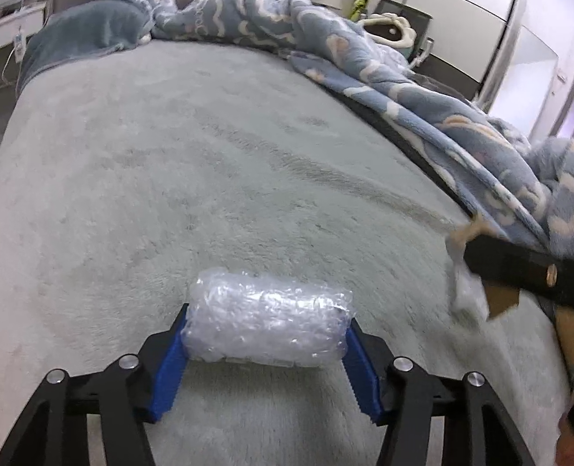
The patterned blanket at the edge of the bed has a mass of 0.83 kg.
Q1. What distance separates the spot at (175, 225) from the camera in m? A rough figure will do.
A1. 0.16 metres

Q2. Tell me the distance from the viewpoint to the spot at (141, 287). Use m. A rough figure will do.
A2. 0.12 metres

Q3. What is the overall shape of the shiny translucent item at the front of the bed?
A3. Roughly cylindrical, with rounded ends.

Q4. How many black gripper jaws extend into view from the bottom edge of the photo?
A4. There are two black gripper jaws extending from the bottom edge.

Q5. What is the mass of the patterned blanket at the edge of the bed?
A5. The patterned blanket has a mass of 0.83 kg.

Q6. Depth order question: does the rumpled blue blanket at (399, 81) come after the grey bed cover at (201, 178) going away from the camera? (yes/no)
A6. yes

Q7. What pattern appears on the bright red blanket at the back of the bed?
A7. The blanket is blue, not red.

